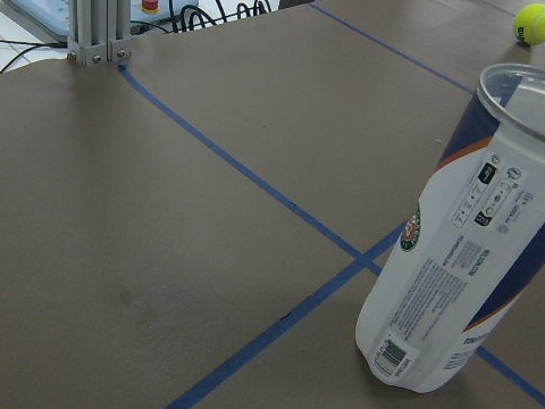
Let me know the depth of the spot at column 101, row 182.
45.7 centimeters
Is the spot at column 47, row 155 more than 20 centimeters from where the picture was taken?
Yes
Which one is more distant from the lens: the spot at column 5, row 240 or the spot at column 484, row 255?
The spot at column 5, row 240
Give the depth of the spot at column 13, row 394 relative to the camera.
30.9 centimeters
